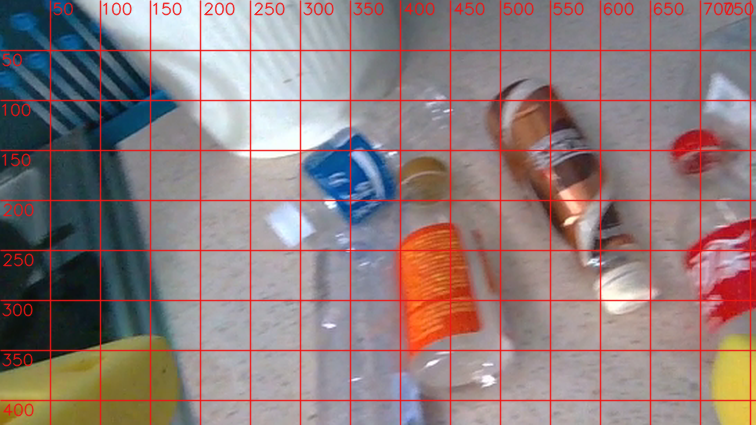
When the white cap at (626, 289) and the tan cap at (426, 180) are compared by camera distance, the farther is the tan cap.
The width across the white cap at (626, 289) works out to 3.2cm.
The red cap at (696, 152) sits 33.3cm from the camera.
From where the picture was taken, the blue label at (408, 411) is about 29.6cm away.
